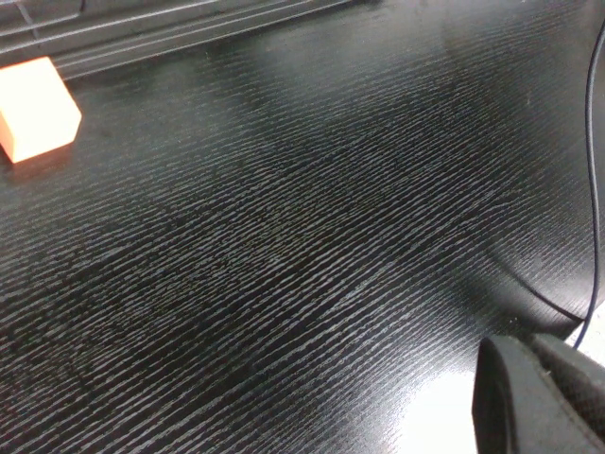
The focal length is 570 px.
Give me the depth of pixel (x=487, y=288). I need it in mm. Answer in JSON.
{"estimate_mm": 464}

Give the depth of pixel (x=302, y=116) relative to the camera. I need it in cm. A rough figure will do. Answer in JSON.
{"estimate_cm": 43}

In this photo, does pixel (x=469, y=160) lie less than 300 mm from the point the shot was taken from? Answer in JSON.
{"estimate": false}

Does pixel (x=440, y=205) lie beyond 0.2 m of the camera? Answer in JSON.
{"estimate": true}

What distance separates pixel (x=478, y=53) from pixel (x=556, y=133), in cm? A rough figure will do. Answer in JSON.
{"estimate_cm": 11}

